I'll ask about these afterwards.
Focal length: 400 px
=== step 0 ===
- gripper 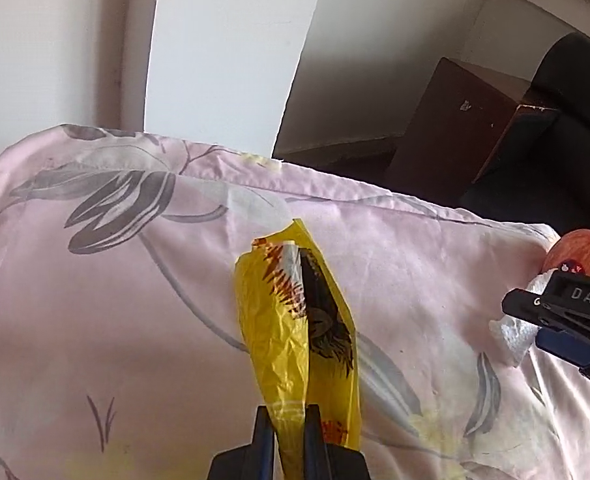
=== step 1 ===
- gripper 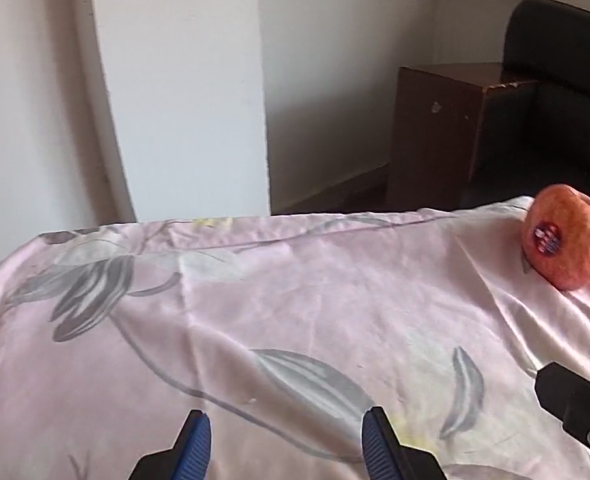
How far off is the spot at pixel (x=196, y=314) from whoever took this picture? About 24.9 centimeters.
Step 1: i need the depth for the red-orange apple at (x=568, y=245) About 24.5 centimeters.
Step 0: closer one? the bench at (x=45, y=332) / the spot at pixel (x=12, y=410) The spot at pixel (x=12, y=410).
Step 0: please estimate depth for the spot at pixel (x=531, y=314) About 20.9 centimeters.
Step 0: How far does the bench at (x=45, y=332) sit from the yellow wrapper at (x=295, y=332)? About 13.6 centimeters.
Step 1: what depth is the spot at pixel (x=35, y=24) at About 44.4 centimeters.
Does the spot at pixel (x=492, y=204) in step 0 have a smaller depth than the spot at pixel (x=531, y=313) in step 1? No.
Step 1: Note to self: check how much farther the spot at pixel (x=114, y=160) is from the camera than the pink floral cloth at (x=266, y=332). About 33.5 centimeters.
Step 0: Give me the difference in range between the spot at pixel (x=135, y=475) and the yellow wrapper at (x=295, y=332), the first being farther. About 2.1 centimeters.
